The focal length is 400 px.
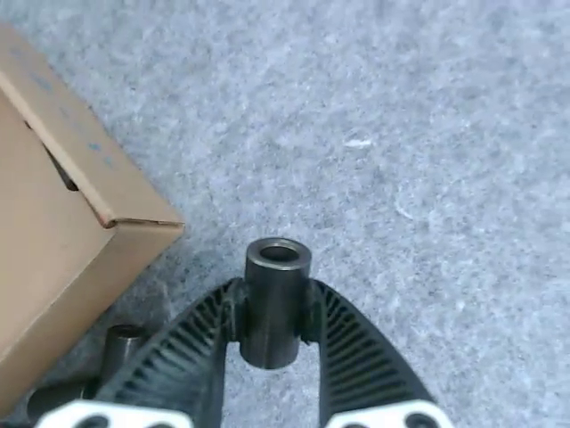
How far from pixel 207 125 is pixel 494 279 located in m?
0.147

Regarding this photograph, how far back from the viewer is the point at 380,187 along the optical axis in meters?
0.178

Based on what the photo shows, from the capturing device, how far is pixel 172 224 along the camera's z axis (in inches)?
7.41

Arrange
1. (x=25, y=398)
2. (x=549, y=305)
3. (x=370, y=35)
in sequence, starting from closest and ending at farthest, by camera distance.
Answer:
1. (x=549, y=305)
2. (x=370, y=35)
3. (x=25, y=398)

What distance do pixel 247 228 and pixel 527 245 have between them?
120 mm

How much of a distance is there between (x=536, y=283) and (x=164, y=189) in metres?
0.172

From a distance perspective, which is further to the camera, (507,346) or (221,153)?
(221,153)

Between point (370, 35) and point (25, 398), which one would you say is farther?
point (25, 398)

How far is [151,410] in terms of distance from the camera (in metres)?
0.076

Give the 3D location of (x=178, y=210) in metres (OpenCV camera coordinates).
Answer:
(-0.058, -0.002, 0.199)

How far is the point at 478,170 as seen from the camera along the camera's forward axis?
0.169m

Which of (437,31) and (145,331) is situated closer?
(437,31)

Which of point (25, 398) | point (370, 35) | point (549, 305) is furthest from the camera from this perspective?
point (25, 398)

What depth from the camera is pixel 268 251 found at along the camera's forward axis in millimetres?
126

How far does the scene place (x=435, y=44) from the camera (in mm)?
176

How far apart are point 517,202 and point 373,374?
0.115 meters

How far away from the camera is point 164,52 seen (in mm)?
205

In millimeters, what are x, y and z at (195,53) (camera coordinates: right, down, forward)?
(-50, -80, 201)

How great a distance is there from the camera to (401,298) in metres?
0.174

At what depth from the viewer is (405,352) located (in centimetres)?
17.2

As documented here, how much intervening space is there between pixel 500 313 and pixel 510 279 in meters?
0.015

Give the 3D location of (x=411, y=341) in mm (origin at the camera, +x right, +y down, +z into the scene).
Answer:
(50, 54, 172)

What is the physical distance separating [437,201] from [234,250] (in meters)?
0.095
